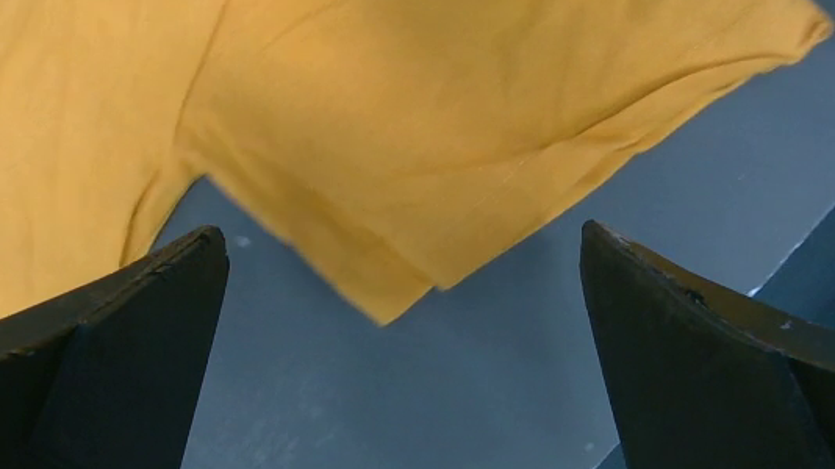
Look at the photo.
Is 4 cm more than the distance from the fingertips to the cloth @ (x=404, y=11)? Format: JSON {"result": false}
